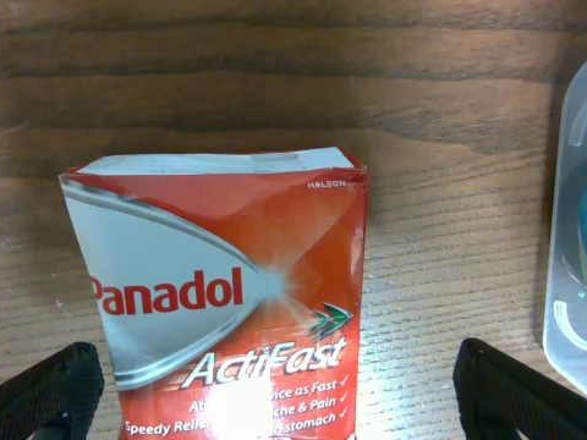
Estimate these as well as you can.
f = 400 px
| TCP correction for the red Panadol ActiFast packet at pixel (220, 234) | 0.010 m left and 0.031 m up. |
